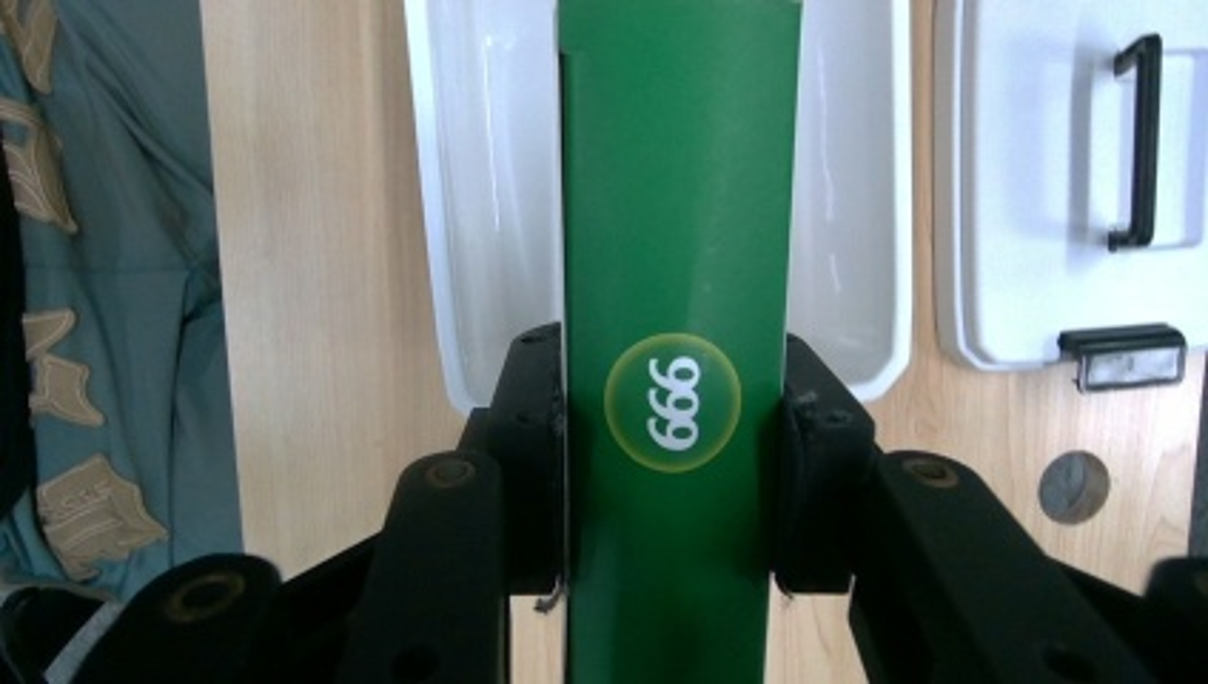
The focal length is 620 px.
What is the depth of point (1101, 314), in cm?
35.2
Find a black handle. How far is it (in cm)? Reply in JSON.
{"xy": [1146, 143], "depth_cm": 30.4}
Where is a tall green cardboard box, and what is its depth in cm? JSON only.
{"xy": [679, 286], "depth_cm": 7.6}
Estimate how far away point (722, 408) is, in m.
0.080
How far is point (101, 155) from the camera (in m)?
0.399
